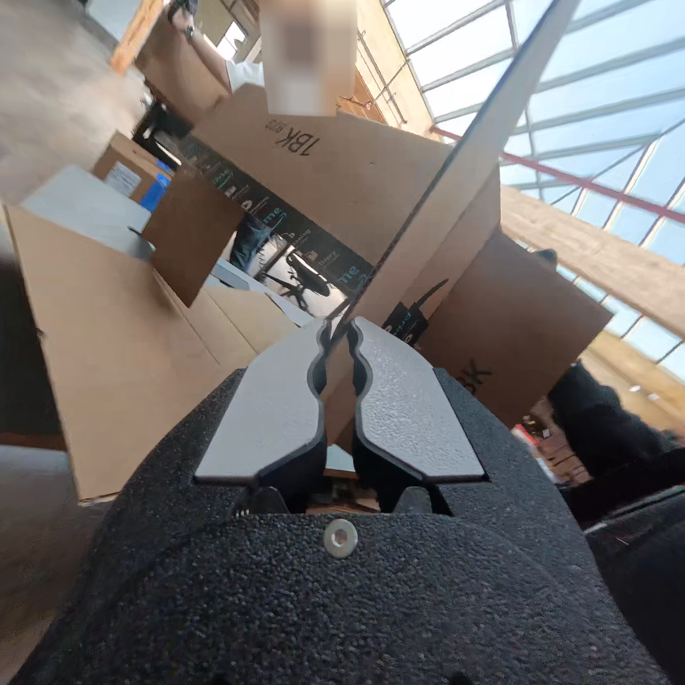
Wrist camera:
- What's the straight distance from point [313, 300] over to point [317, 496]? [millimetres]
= 3725
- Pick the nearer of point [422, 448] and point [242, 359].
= point [422, 448]
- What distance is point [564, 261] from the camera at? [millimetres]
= 3924
